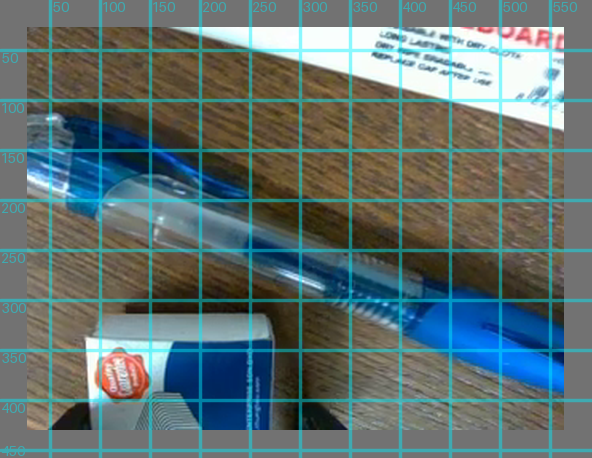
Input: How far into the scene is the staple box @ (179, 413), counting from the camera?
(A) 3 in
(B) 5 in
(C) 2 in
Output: A
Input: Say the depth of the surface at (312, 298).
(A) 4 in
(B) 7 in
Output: A
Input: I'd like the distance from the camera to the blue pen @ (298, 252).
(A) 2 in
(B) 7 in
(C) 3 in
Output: C
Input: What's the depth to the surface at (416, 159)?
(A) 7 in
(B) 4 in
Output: B
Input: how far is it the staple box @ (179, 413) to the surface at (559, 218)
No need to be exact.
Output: 3 in
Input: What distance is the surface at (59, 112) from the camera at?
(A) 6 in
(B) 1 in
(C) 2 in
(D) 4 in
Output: D
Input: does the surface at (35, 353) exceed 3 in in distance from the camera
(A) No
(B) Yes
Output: B
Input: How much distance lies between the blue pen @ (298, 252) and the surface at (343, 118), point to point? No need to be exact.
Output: 1 in
